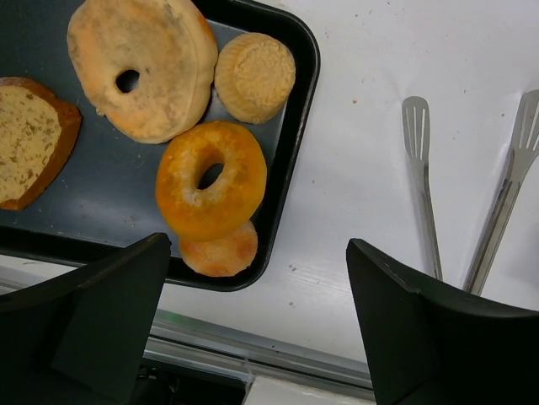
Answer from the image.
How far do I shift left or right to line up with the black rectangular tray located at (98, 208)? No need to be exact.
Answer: 146 mm to the left.
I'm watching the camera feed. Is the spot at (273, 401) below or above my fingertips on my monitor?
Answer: Below.
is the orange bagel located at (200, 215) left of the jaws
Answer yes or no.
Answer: Yes.
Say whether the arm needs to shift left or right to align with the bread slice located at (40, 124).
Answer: Left.
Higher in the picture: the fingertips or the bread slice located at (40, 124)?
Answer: The bread slice located at (40, 124).
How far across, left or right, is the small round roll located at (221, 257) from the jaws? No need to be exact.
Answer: 34 mm to the left.
